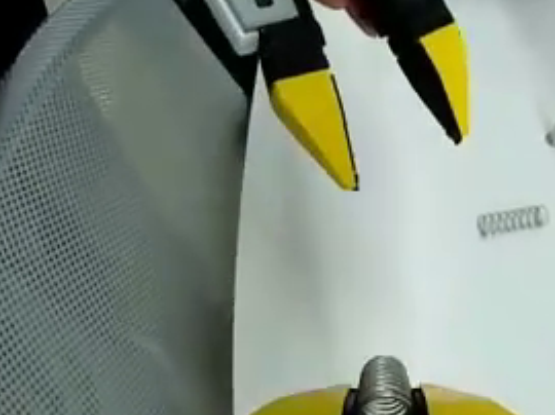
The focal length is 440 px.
| the point at (x=114, y=42) depth (from camera) | 27 centimeters. |
| camera-to-point at (x=432, y=239) distance | 28 centimeters. |
| the point at (x=410, y=99) vs the point at (x=416, y=251) nearer | The point at (x=416, y=251). |
